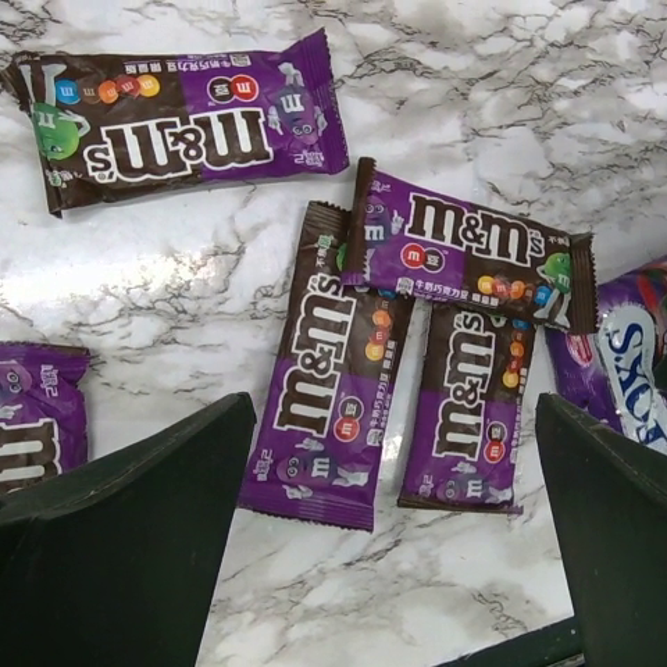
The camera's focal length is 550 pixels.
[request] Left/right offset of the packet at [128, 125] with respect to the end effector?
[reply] Something like 0.108 m left.
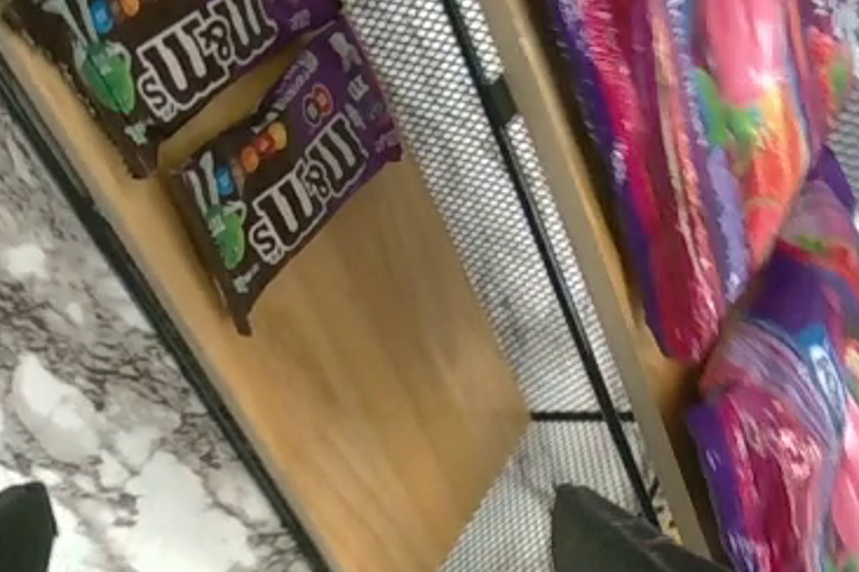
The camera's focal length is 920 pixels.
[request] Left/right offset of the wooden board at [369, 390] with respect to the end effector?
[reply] Something like 0.020 m right.
